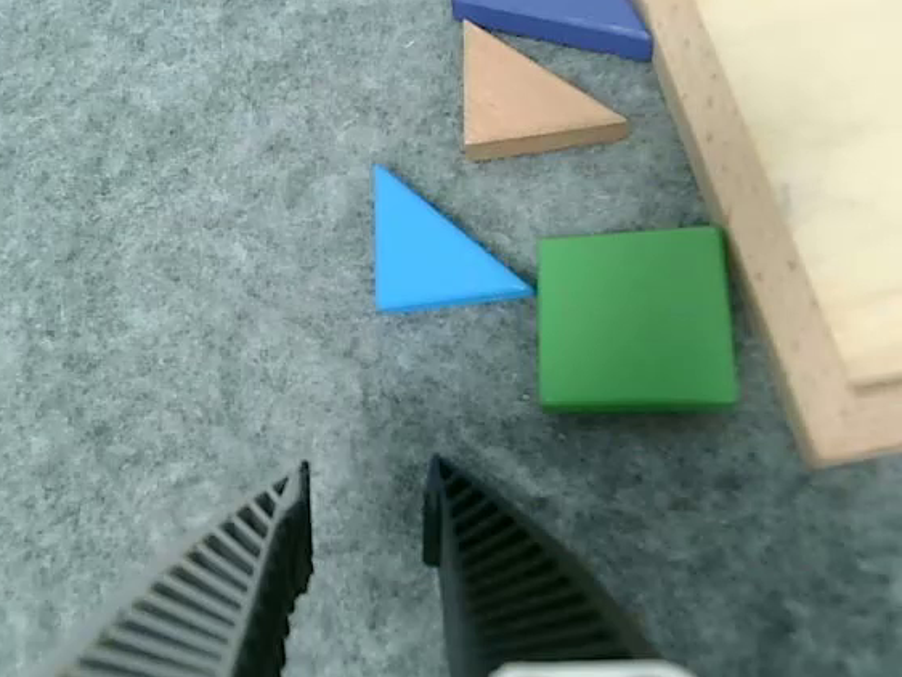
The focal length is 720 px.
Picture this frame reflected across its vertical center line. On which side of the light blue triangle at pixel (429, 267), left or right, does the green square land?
left

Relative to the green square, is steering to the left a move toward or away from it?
away from

